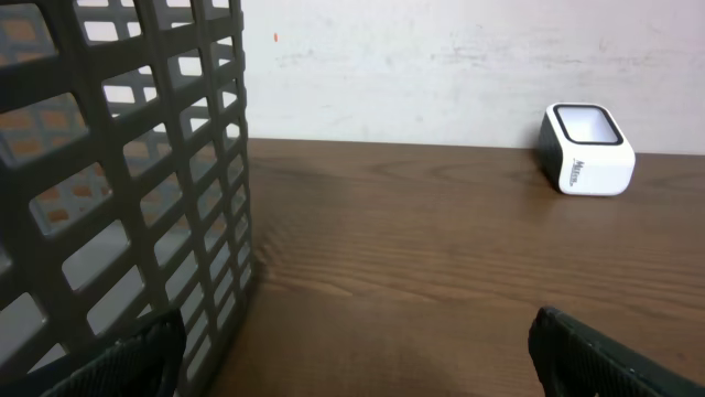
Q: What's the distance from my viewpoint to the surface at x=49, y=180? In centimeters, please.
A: 10.2 cm.
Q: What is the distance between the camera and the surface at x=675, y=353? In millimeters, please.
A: 269 mm.
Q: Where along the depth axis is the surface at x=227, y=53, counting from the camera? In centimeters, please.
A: 19.5 cm.
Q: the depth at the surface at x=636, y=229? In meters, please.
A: 0.398 m.
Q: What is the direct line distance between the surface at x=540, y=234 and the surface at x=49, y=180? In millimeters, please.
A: 414 mm.
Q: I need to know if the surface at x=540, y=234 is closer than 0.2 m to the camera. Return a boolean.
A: False
